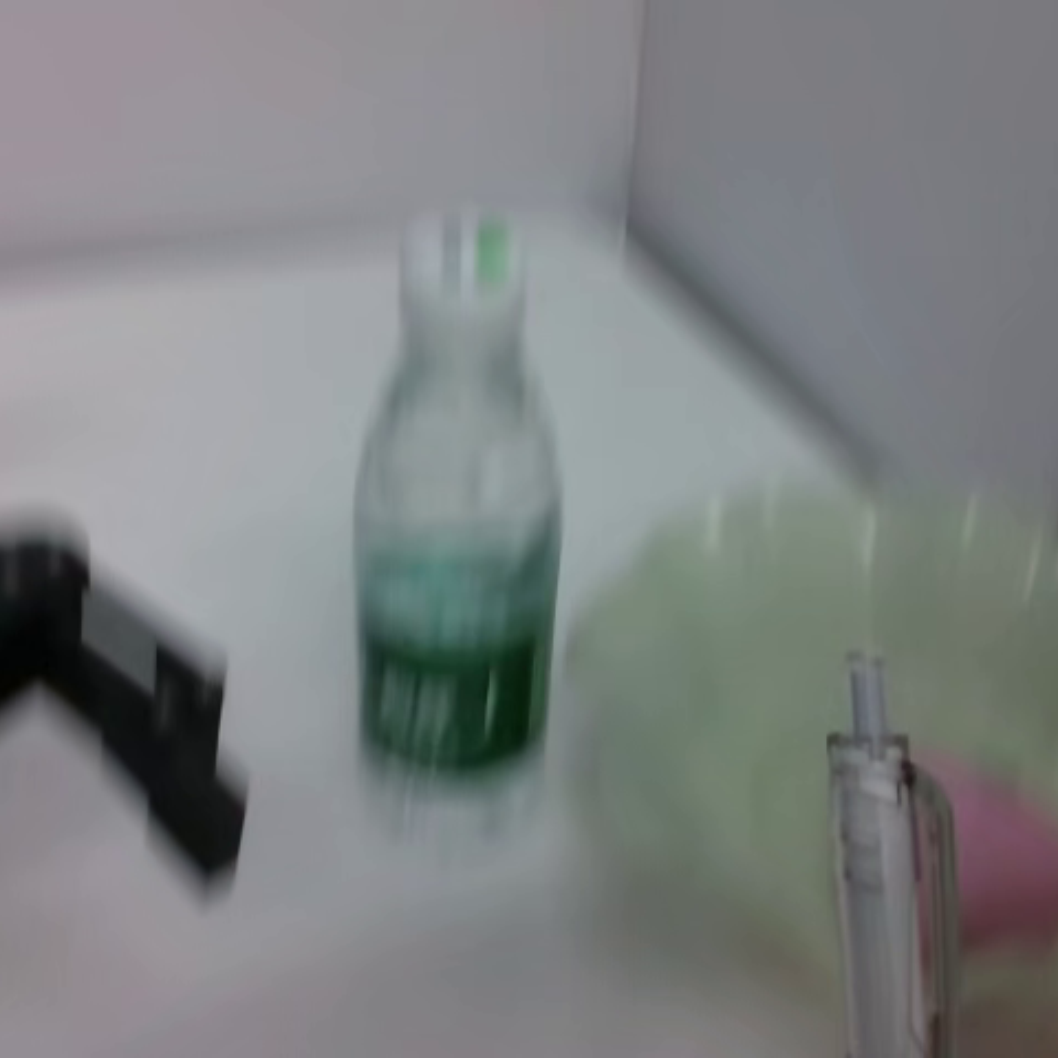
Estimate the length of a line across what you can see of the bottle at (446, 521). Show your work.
Actual size ~ 5.7 cm
Opposite edges: (355, 521), (560, 521)
Apparent size = 560 - 355 = 205 px
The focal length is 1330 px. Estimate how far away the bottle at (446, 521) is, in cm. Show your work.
Depth = focal length * actual size / apparent size = 1330 * 5.7 / 205 = 37.0 cm
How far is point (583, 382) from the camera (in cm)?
63.6
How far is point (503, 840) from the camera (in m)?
0.409
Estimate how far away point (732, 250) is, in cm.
70.1
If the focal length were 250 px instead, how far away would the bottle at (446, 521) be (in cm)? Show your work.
Depth = focal length * actual size / apparent size = 250 * 5.7 / 205 = 7.0 cm
